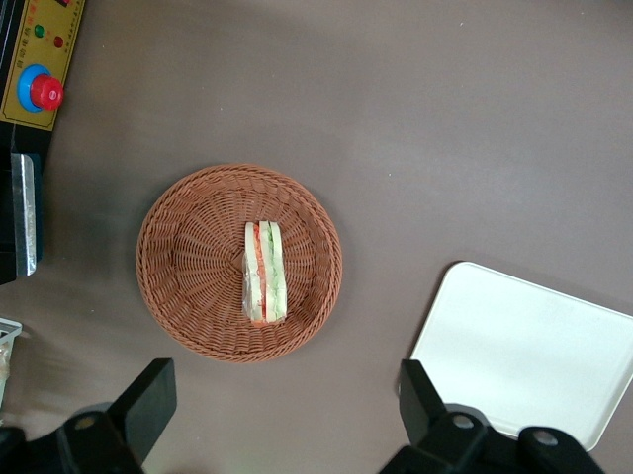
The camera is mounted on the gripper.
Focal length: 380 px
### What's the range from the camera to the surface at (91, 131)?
0.555 metres

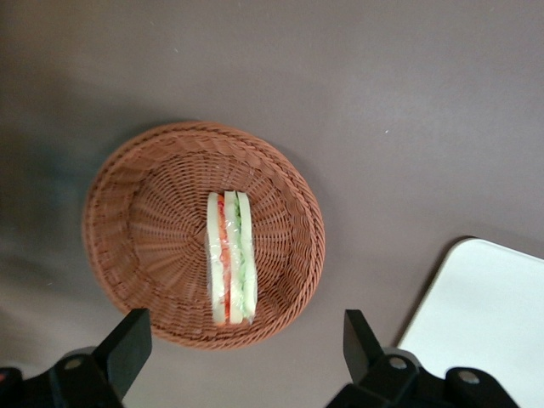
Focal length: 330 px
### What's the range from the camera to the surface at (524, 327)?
0.465 metres

